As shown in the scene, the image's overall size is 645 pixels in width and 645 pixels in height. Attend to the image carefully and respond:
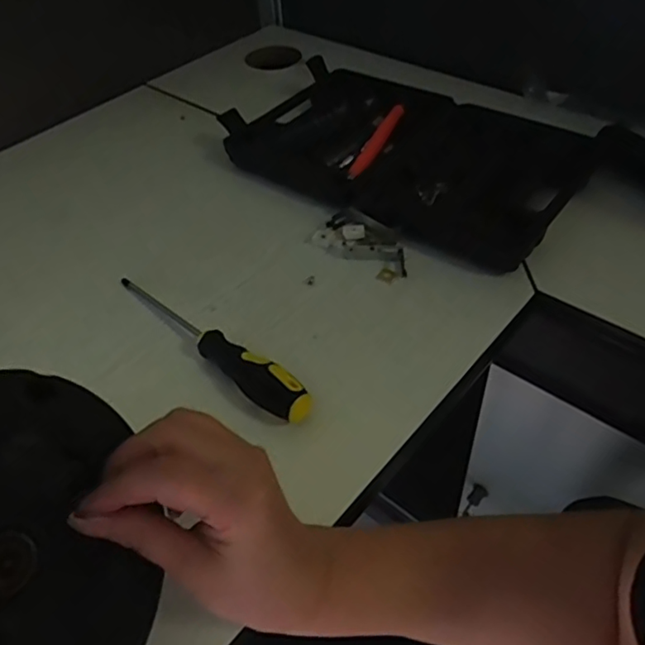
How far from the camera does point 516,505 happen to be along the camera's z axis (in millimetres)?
759

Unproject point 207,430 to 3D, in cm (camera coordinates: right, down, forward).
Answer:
(-5.5, 5.2, 28.0)

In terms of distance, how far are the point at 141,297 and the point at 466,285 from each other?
274mm

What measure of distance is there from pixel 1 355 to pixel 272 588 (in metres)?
0.326

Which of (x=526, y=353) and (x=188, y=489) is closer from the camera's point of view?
(x=188, y=489)

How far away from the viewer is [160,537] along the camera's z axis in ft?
0.841

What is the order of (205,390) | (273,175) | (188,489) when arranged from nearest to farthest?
(188,489)
(205,390)
(273,175)

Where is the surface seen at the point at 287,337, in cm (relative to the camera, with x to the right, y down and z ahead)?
(-2.8, 1.2, 46.3)

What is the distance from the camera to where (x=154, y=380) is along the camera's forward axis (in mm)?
444

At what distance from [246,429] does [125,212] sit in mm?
298

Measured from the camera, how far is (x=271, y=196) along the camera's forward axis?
0.587 m

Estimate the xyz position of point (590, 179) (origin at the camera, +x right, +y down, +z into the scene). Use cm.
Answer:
(25.8, -13.8, 56.3)

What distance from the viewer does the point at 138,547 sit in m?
0.258

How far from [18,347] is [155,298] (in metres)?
0.115

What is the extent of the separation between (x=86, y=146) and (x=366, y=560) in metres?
0.597

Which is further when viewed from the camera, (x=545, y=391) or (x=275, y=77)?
(x=275, y=77)

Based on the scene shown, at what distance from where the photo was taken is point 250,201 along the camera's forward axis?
0.582m

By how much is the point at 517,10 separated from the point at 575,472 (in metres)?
0.501

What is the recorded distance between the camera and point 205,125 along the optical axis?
69.1cm

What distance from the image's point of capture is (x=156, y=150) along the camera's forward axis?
26.15 inches

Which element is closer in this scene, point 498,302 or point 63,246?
point 498,302

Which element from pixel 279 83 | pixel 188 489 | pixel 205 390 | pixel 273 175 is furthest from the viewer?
pixel 279 83

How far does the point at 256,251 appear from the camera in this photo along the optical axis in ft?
1.739
